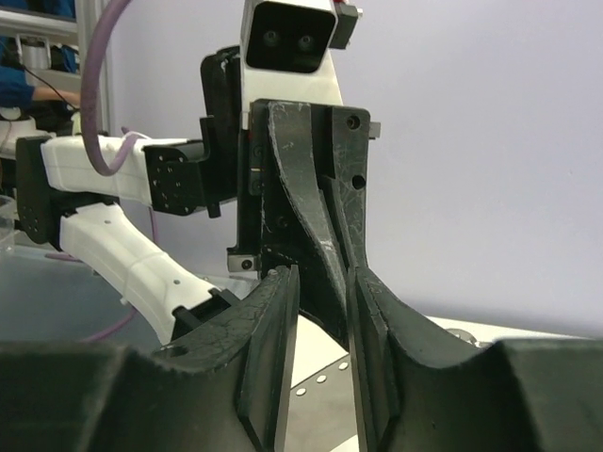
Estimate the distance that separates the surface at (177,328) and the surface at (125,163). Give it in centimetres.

16 cm

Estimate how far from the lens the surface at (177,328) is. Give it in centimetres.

40 cm

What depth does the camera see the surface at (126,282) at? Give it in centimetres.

44 cm

